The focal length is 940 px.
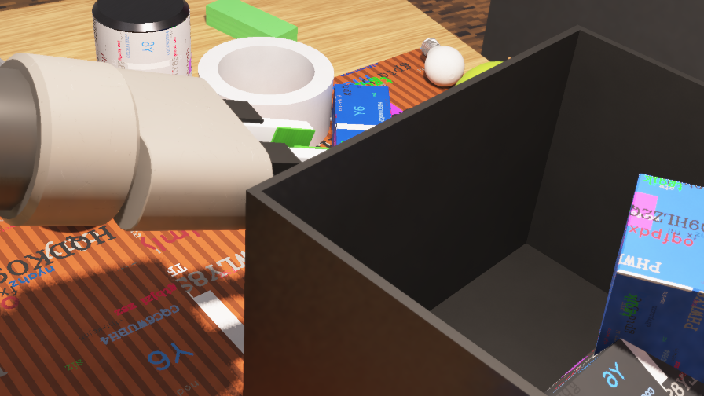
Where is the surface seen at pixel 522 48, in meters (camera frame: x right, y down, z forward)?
(0.220, -0.192, 1.209)

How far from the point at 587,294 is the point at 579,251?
0.029m

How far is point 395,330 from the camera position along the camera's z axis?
1.223 feet

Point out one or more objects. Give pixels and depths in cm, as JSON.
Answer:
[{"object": "bulb", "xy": [442, 63], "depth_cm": 80.7}, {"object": "block", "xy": [247, 21], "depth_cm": 85.9}]

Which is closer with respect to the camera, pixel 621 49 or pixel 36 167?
pixel 36 167

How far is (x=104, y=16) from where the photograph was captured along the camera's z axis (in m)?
0.629

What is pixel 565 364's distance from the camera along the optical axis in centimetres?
57.3

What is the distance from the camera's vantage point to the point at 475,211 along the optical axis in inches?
22.78

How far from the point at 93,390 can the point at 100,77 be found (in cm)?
21.4

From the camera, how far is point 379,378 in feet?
1.294

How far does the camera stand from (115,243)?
63.2 cm

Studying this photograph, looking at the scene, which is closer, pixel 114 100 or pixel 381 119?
pixel 114 100

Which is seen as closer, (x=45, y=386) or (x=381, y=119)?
(x=45, y=386)

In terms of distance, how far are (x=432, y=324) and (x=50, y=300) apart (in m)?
0.317

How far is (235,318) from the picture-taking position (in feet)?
1.921

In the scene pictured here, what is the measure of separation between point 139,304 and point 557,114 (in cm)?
28.9

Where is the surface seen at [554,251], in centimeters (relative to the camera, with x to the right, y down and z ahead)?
(13.9, 3.6, 64.6)

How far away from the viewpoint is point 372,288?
0.373 metres
